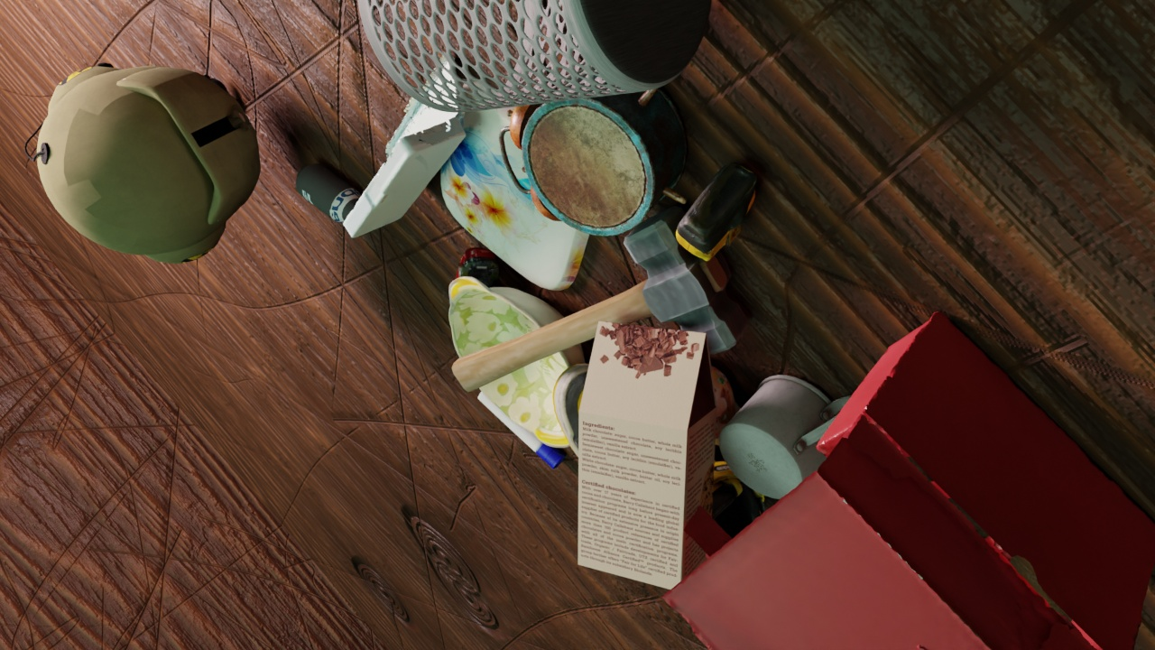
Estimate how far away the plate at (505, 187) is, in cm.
80.0
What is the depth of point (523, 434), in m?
1.038
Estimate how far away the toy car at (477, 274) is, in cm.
90.8
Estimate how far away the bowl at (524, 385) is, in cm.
89.8
